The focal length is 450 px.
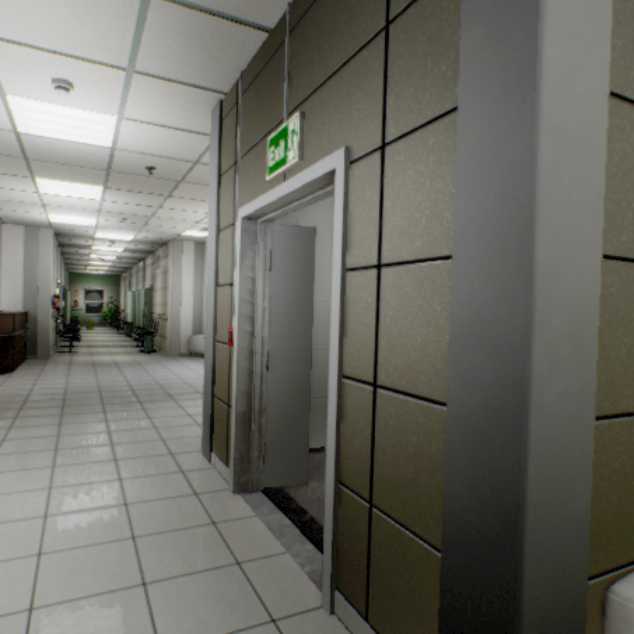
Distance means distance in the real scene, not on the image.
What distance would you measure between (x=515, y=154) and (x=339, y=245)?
92 cm

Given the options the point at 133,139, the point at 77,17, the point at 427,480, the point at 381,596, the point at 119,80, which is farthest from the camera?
the point at 133,139

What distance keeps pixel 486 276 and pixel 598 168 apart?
0.44 metres

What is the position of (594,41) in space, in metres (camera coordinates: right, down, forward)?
(0.79, -0.79, 1.34)

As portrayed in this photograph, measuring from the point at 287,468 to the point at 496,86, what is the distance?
9.86 ft

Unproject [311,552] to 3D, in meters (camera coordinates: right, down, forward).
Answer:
(-0.04, 1.38, 2.63)

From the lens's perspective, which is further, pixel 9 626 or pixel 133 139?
pixel 133 139

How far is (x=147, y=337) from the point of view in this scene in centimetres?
1301

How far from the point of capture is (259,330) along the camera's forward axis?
134 inches

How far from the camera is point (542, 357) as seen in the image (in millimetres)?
1268

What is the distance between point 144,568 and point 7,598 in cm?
63

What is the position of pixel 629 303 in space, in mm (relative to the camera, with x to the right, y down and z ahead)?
(1001, -45, 1509)

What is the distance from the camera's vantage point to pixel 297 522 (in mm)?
2979

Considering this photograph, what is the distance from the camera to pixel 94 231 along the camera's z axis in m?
11.4

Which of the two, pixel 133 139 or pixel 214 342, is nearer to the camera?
pixel 214 342

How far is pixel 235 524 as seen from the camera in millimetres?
2911

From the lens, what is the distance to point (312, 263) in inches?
142

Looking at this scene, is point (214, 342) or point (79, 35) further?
point (214, 342)

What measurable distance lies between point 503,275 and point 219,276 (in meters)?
3.03

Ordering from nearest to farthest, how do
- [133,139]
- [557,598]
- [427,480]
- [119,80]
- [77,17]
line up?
[557,598] → [427,480] → [77,17] → [119,80] → [133,139]

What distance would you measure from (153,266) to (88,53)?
42.6ft

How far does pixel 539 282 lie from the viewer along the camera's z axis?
1.25 metres

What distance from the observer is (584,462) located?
1.37m
